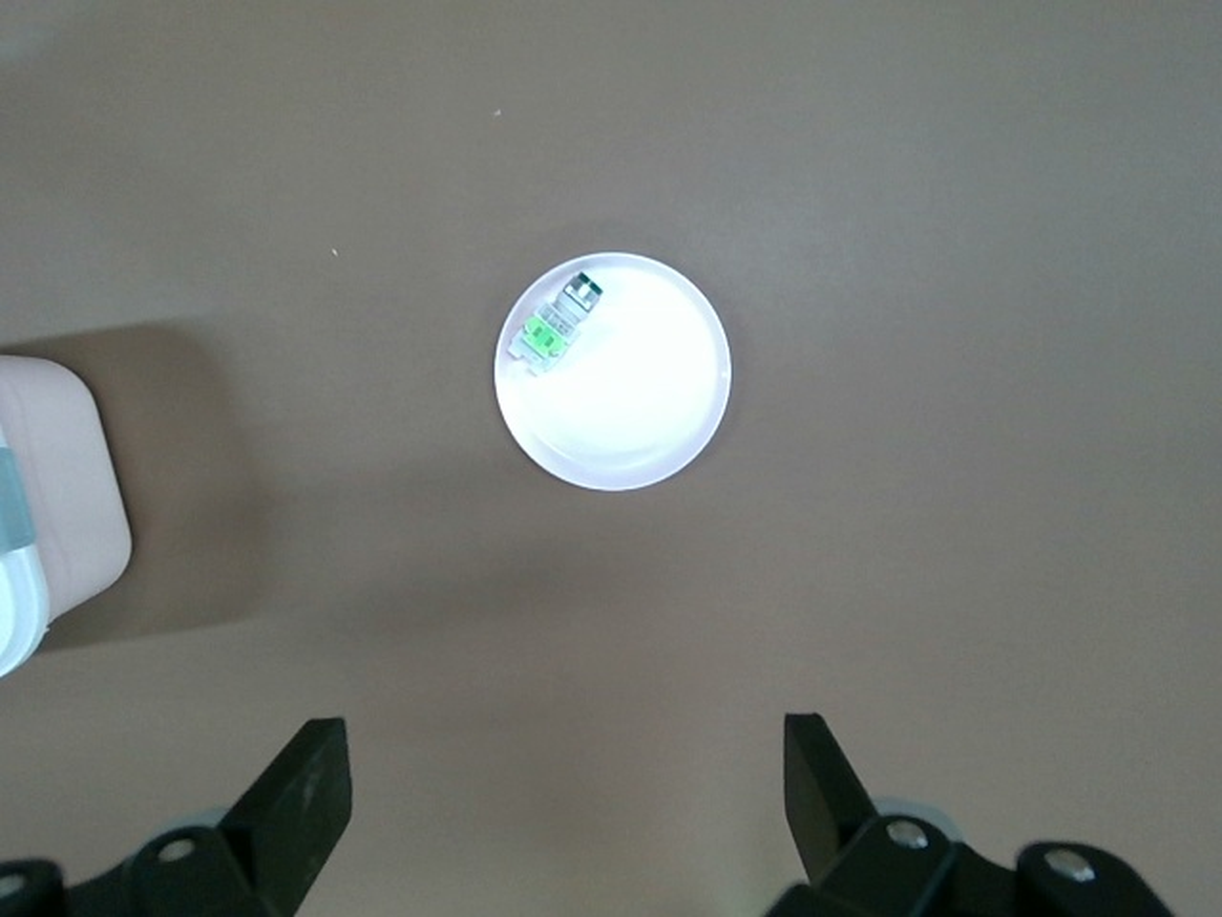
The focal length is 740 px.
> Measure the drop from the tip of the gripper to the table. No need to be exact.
0.44 m
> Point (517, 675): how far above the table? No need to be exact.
0.00 m
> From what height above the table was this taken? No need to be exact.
0.60 m
